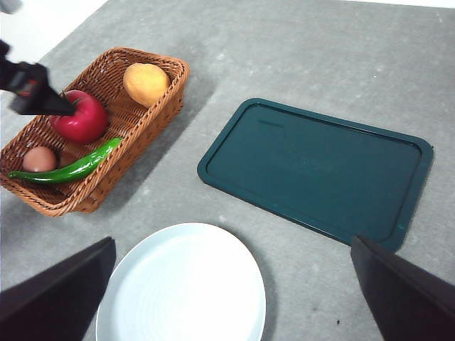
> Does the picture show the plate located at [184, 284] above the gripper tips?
no
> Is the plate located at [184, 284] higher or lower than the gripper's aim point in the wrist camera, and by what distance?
down by 179 mm
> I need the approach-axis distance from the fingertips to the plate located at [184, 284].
around 185 mm
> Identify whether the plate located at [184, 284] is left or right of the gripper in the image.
left
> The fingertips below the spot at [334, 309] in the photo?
no
